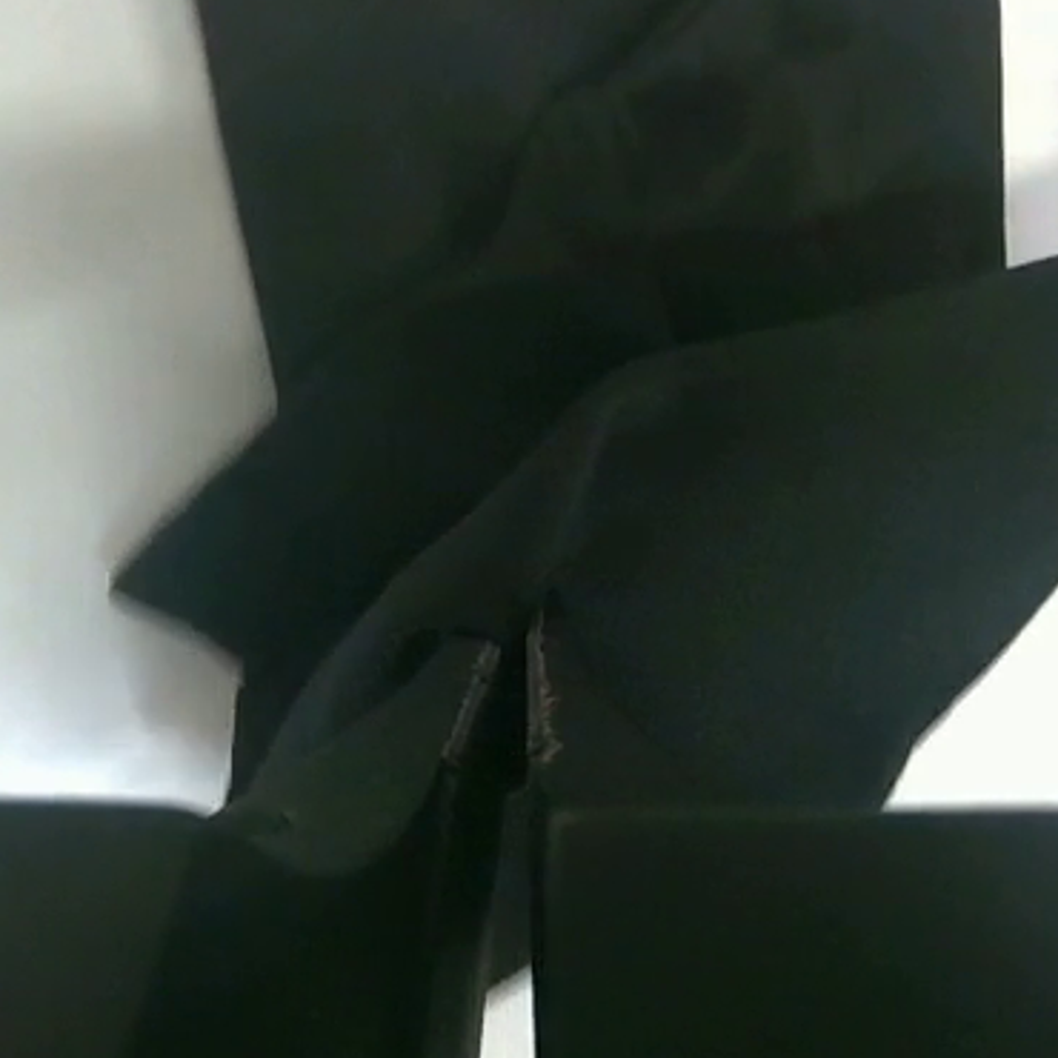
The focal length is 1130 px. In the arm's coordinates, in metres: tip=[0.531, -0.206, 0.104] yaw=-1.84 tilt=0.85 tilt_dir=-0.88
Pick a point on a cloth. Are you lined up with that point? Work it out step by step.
Cloth: at (593, 127)
Going straight down, the gripper lands at: (312, 494)
Gap right in the image ≈ 0.063 m
Gap up in the image ≈ 0.070 m
Image right, in the arm's axes = (cos(yaw), sin(yaw)) = (cos(-1.84), sin(-1.84)) = (-0.266, -0.964)
Image up, in the arm's axes = (-sin(yaw), cos(yaw)) = (0.964, -0.266)
Move = gap right · image right + gap up · image up = 0.063 · (-0.266, -0.964) + 0.070 · (0.964, -0.266) = (0.051, -0.079) m
Target = tip + move = (0.531, -0.206) + (0.051, -0.079) = (0.582, -0.285) m
Length of the move = √(0.051² + (-0.079)²) = 0.094 m
Lined up (within 0.02 m)? 0.094 ≥ 0.02, so no
